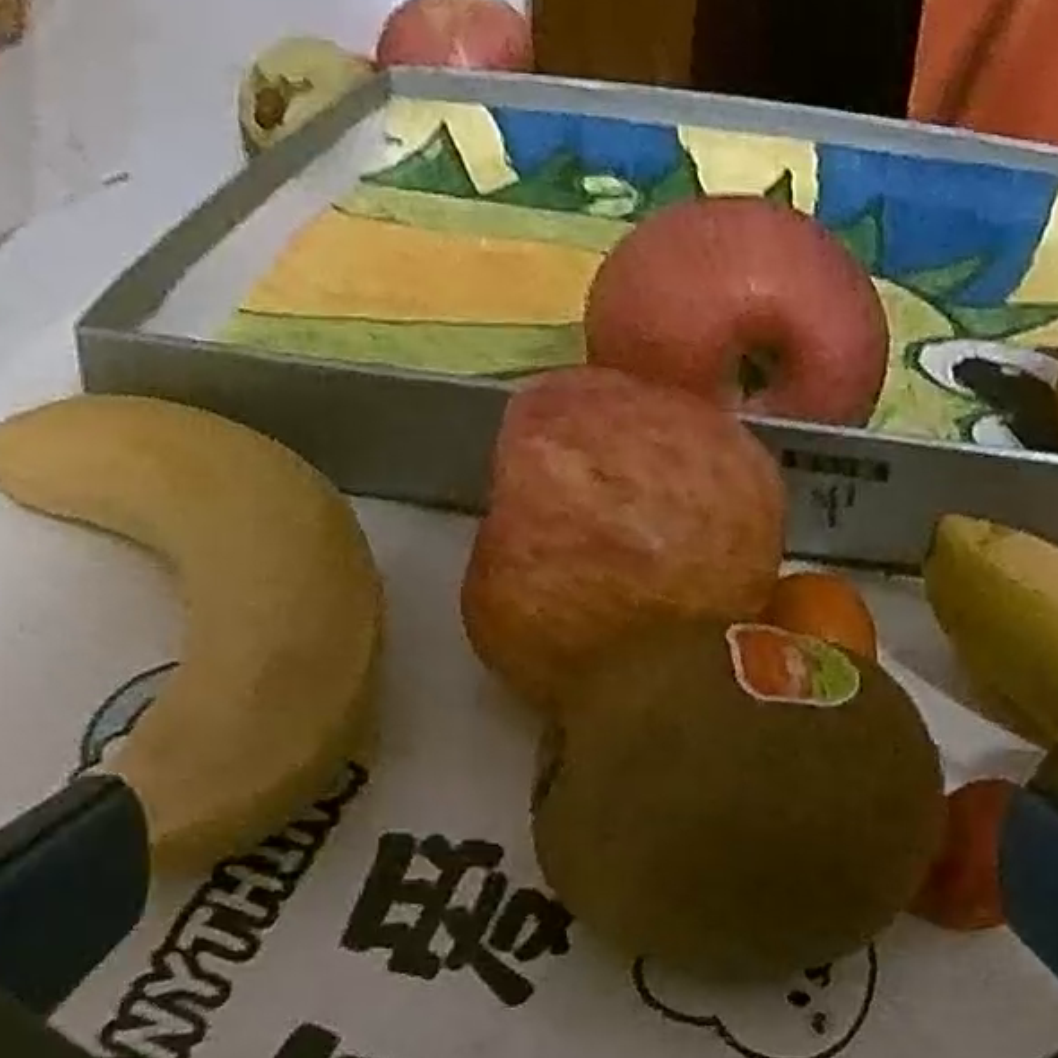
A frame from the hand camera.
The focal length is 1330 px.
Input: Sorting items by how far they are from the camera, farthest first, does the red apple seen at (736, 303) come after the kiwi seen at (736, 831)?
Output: no
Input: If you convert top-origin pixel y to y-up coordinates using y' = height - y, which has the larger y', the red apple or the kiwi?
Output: the red apple
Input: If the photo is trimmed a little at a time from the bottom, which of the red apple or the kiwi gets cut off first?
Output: the kiwi
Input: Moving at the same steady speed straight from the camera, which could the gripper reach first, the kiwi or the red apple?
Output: the kiwi
